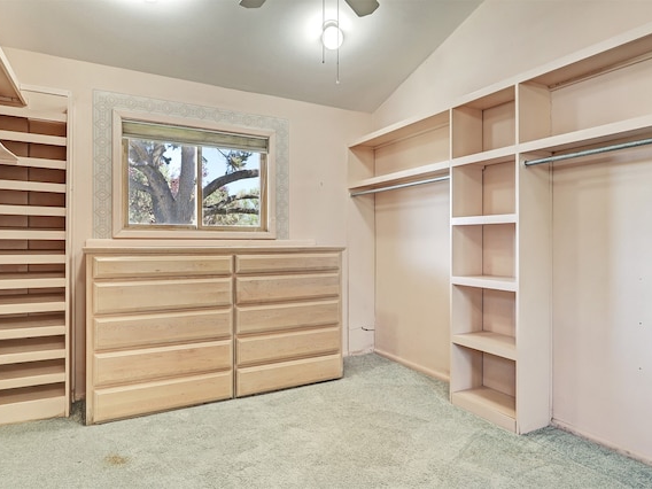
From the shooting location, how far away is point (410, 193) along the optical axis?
3.67 metres

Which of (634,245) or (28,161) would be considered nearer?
(634,245)

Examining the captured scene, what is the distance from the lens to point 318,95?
371 cm

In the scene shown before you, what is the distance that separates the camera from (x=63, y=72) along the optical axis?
289 centimetres

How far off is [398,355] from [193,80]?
9.56 feet

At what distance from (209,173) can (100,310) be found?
4.61 feet

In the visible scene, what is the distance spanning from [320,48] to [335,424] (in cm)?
268

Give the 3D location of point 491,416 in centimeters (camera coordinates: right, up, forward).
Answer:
(101, -104, 250)

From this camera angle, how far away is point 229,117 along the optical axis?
3.43 metres

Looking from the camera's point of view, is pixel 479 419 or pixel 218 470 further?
pixel 479 419

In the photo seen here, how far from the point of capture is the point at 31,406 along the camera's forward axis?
253cm

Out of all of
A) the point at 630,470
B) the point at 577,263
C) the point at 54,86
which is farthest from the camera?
the point at 54,86

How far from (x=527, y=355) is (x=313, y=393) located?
4.78 feet

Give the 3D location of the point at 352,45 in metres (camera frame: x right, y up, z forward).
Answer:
(0.21, 1.52, 3.17)

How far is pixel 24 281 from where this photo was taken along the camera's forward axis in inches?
98.5

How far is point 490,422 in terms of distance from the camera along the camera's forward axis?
8.16 ft

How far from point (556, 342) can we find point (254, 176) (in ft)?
8.59

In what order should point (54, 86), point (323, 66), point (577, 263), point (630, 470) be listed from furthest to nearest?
point (323, 66)
point (54, 86)
point (577, 263)
point (630, 470)

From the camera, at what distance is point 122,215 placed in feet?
10.0

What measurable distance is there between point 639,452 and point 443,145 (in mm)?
2312

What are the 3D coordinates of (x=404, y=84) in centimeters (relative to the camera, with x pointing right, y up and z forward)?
(70, 143, 368)

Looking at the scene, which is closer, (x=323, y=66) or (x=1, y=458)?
(x=1, y=458)

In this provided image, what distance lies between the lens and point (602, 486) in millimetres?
1840
